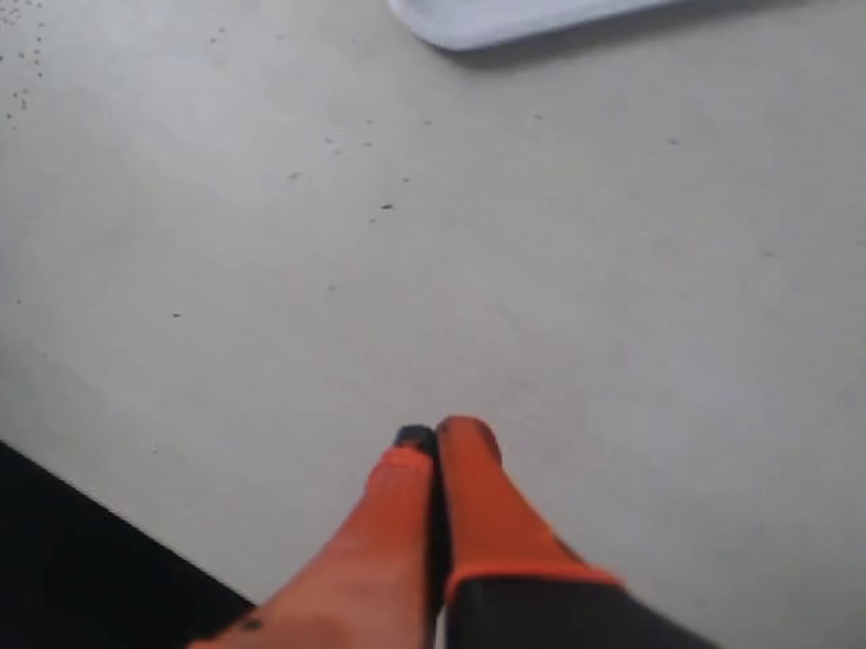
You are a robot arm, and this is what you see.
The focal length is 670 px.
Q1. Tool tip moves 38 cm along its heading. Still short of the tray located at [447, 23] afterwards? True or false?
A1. False.

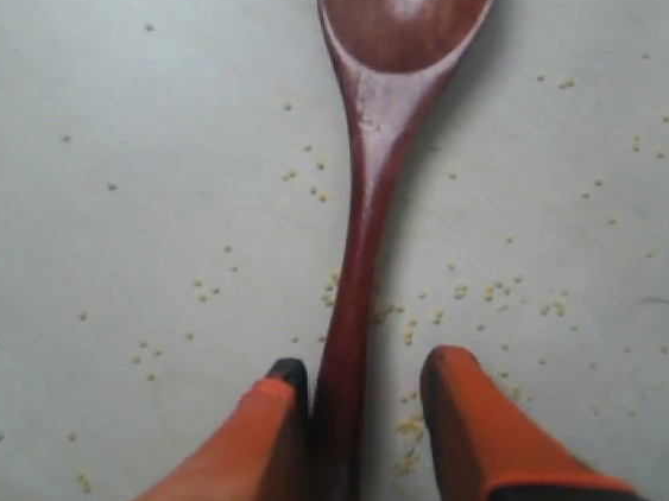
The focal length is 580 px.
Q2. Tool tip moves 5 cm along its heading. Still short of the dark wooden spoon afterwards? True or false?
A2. False.

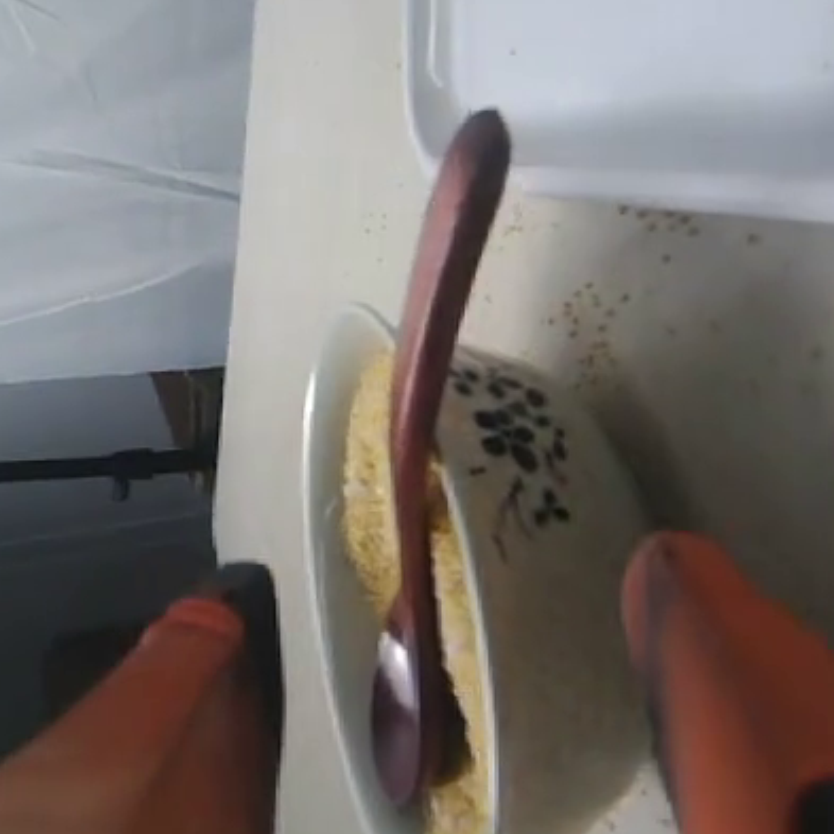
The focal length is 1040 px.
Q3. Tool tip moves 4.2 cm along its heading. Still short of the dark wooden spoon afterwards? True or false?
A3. True.

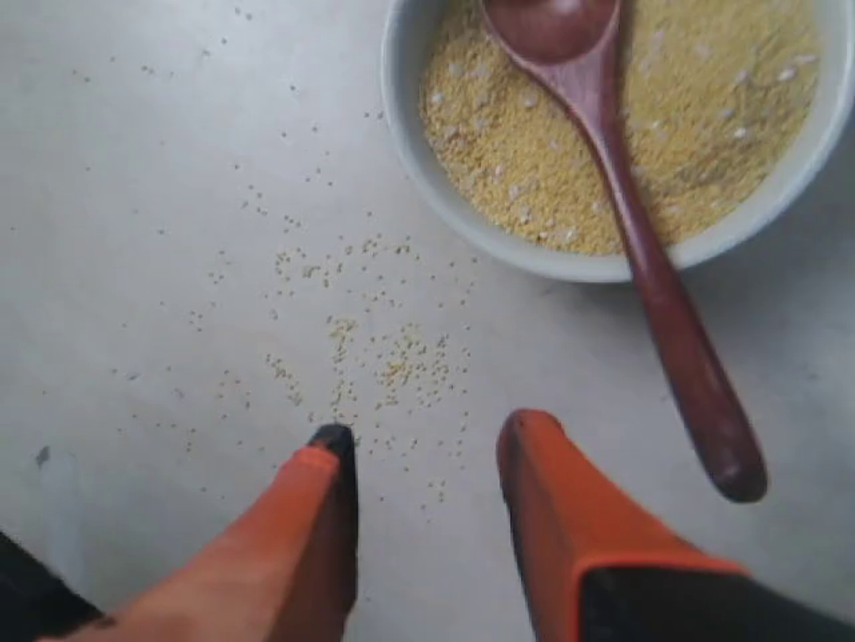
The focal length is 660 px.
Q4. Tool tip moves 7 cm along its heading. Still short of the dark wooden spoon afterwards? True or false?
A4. True.

